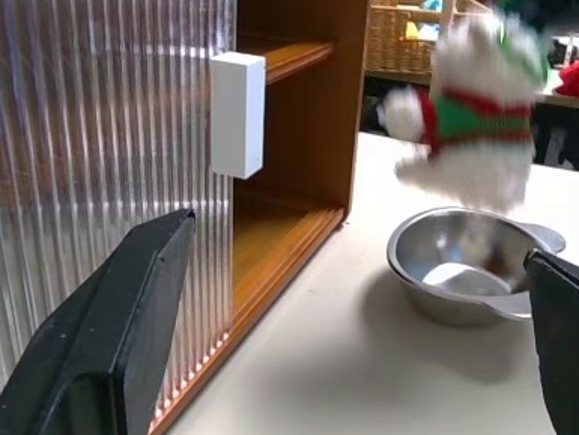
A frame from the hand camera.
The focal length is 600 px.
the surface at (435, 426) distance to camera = 32.9 centimeters
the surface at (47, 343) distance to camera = 7.2 centimeters
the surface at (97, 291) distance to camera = 7.9 centimeters
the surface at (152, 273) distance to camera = 8.2 centimeters
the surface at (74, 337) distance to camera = 7.2 centimeters
